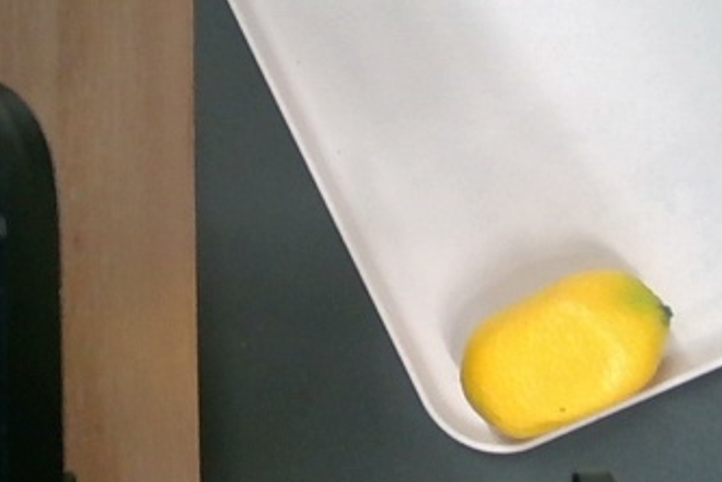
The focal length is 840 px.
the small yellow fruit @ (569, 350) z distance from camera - 30 cm
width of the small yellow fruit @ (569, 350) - 5 cm
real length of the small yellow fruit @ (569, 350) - 8 cm
